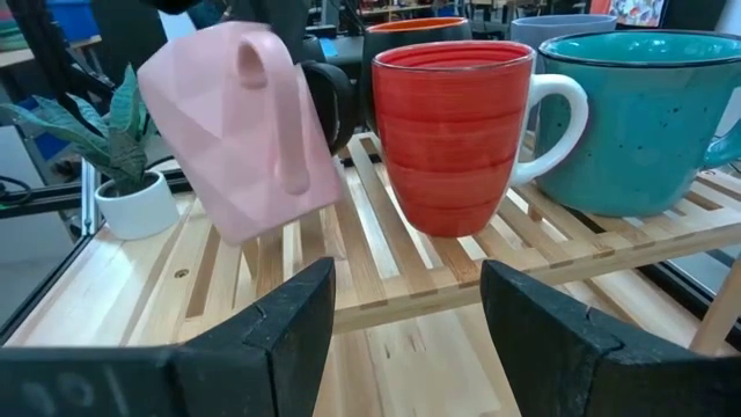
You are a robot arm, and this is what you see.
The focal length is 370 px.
If someone pokes the right side of the teal mug at (643, 110) from the camera's perspective, does it slide farther or closer with respect to the pink mug at (237, 127)?
Closer.
Does a tool sliding straight from the pink mug at (237, 127) to the teal mug at (643, 110) move toward the image's left edge?
No.
